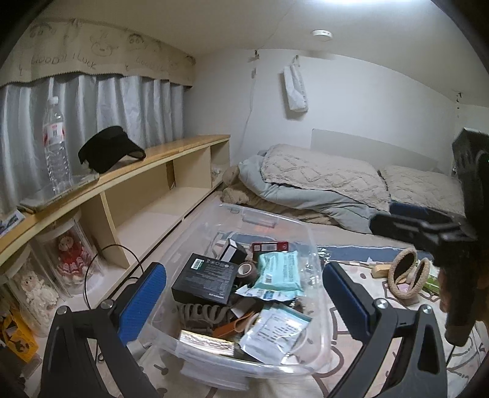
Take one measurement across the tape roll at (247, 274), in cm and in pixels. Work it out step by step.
Real size ≈ 4.4 cm
Edge pixels: (243, 282), (252, 263)
Apparent size = √((252 - 243)² + (282 - 263)²) = 21 px
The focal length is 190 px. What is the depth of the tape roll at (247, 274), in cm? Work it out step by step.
Distance from the camera = focal length · real size / apparent size = 190 · 4.4 / 21 = 39.8 cm
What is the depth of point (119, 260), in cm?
47.0
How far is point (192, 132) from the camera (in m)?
1.299
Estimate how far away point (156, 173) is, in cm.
93.5
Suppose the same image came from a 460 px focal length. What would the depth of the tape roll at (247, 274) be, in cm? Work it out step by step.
Distance from the camera = focal length · real size / apparent size = 460 · 4.4 / 21 = 96.4 cm
